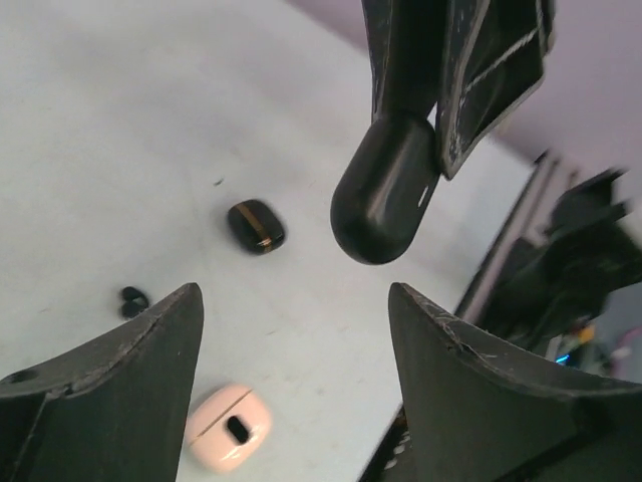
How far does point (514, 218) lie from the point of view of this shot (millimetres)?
529
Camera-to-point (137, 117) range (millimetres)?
433
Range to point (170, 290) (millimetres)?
336
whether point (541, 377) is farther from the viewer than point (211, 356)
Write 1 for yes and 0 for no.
0
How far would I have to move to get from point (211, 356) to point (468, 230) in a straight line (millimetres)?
321
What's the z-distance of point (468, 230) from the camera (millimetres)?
494
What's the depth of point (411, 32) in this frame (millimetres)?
187
